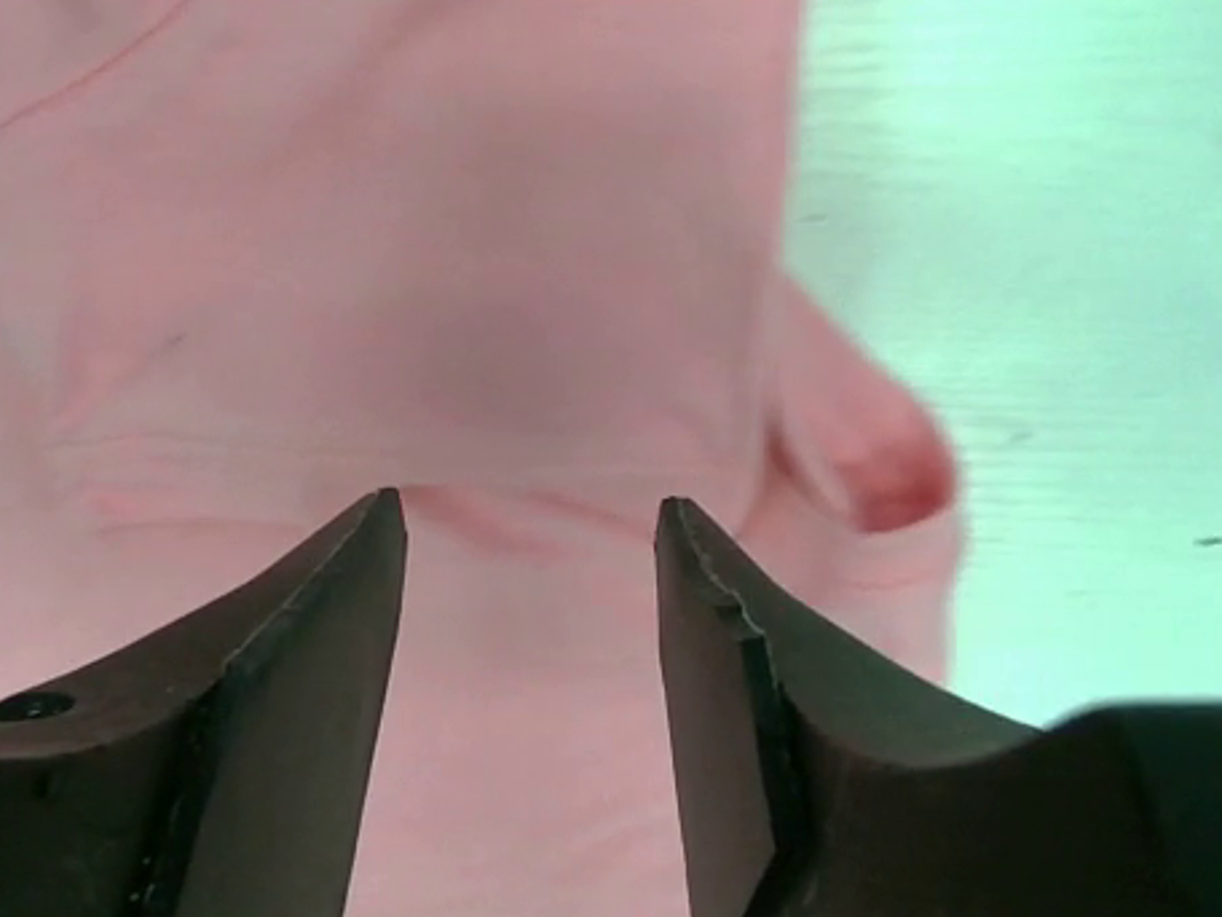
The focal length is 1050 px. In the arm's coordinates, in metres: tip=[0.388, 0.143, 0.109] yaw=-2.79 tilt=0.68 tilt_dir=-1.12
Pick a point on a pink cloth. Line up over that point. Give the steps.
Pink cloth: pixel (330, 95)
Going straight down, the gripper lands at: (578, 396)
Offset right in the picture ≈ -0.053 m
Offset up in the picture ≈ 0.065 m
Picture right, in the arm's axes = (cos(yaw), sin(yaw)) = (cos(-2.79), sin(-2.79)) = (-0.939, -0.344)
Picture up, in the arm's axes = (-sin(yaw), cos(yaw)) = (0.344, -0.939)
Move = offset right * picture right + offset up * picture up = -0.053 * (-0.939, -0.344) + 0.065 * (0.344, -0.939) = (0.072, -0.043) m
Goal = tip + move = (0.388, 0.143) + (0.072, -0.043) = (0.460, 0.100) m
Length of the move = sqrt(0.072^2 + (-0.043)^2) = 0.084 m
Lined up to begin with (within 0.02 m)? 0.084 >= 0.02, so no
